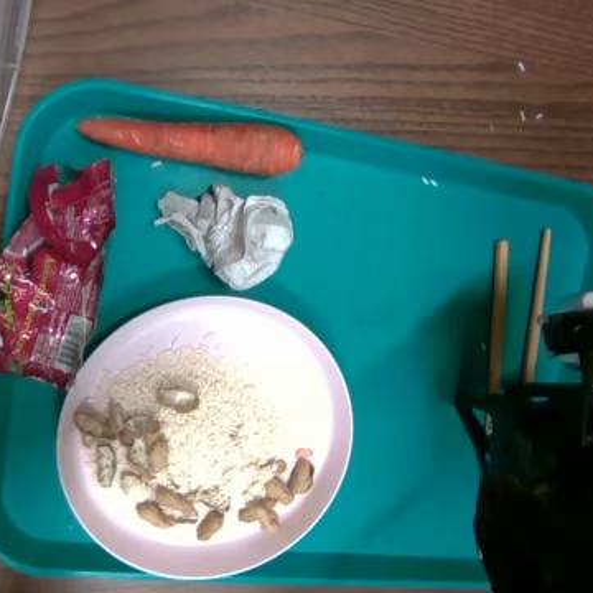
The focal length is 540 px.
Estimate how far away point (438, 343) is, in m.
0.376
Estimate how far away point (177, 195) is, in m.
0.318
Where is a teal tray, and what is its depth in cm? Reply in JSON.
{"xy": [381, 280], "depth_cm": 36.1}
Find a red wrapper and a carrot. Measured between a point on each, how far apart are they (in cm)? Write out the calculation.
Red wrapper: at (37, 320), depth ≈ 30.1 cm
Carrot: at (257, 149), depth ≈ 30.6 cm
Difference across the image ≈ 15.8 cm
Depth difference = 30.6 - 30.1 = 0.5 cm
Distance = sqrt(difference across the image^2 + depth difference^2) = sqrt(15.8^2 + 0.5^2) = 15.8 cm
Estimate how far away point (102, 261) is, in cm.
30.1
